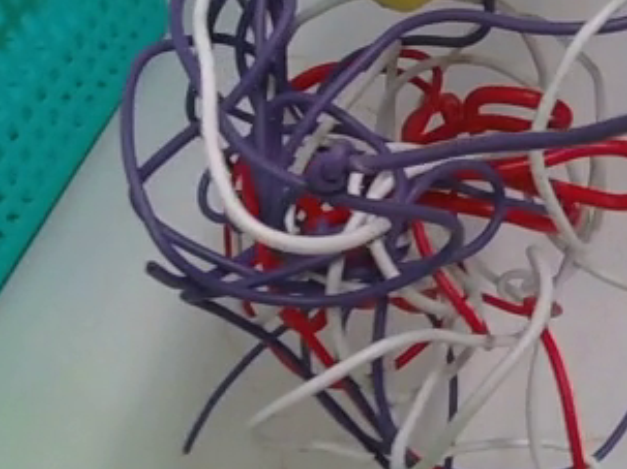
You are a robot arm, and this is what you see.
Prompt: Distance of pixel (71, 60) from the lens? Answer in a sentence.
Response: It's 13.2 inches away.

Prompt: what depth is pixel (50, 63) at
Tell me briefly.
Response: About 12.7 inches.

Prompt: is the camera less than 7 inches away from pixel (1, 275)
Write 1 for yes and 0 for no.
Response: 0

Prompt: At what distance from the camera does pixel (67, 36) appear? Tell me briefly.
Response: Approximately 12.9 inches.

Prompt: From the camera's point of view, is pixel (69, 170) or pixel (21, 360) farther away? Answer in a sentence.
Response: Pixel (69, 170) sits farther back.

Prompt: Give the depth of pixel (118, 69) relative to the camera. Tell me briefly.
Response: Roughly 14.6 inches.

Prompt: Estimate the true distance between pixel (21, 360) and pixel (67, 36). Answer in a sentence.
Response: I'd say 5.0 inches.

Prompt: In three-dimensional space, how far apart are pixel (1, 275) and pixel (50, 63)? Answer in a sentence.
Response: The distance is about 3.4 inches.

